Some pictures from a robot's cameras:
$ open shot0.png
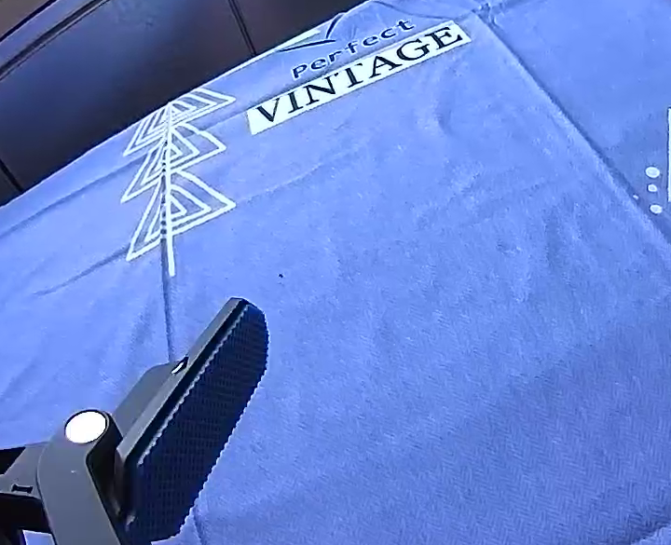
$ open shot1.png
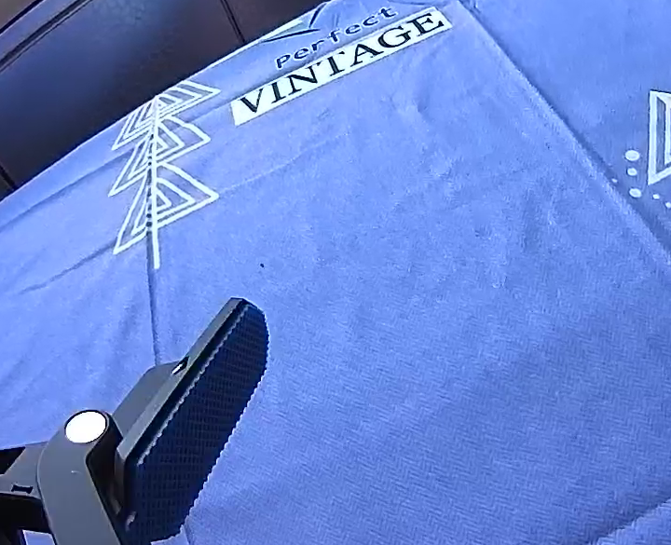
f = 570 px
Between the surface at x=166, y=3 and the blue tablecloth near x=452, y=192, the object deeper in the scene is the surface at x=166, y=3.
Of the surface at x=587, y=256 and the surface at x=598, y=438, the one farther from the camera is the surface at x=587, y=256.
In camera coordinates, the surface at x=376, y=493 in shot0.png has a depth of 24 centimeters.
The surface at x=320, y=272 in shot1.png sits 31 centimeters from the camera.
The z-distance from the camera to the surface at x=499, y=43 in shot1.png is 35 centimeters.
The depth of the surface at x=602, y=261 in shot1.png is 25 centimeters.
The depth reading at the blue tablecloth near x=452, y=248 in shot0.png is 29 centimeters.
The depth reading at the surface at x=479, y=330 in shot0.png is 26 centimeters.
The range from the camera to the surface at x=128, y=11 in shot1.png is 66 centimeters.
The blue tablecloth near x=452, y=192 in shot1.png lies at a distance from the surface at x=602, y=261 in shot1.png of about 9 centimeters.
